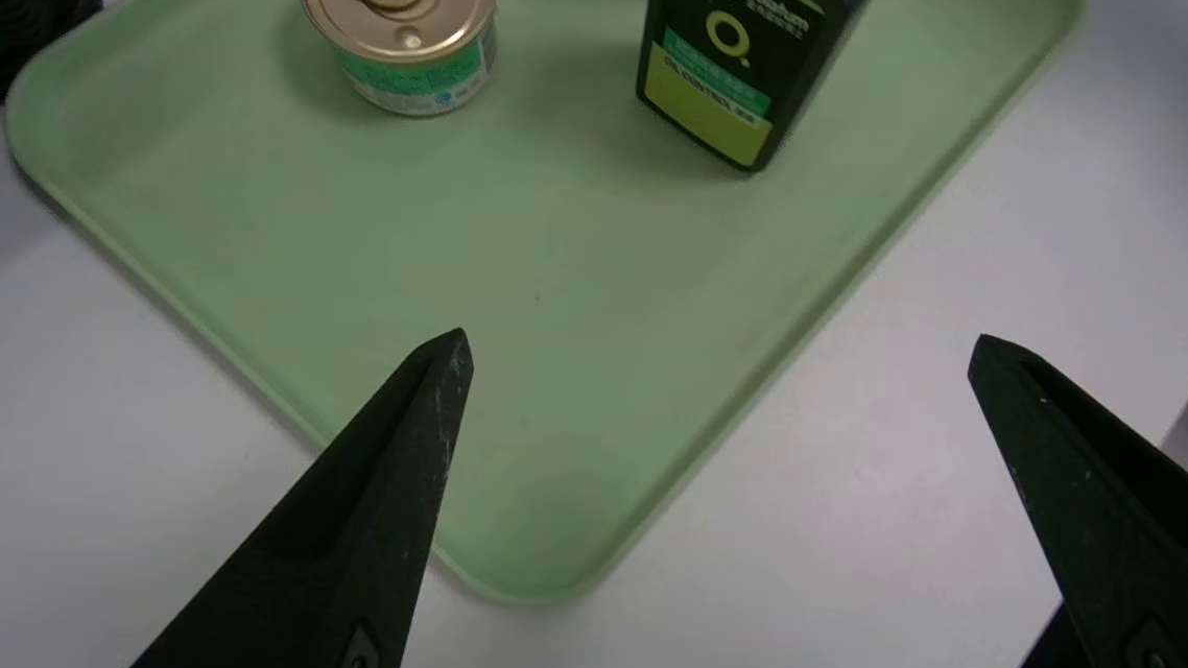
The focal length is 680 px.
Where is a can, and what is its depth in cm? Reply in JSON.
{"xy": [414, 42], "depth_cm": 23.3}
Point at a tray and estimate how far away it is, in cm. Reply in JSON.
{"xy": [336, 228], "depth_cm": 24.9}
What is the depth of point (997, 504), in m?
0.266
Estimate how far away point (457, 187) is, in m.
0.259
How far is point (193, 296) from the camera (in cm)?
23.5
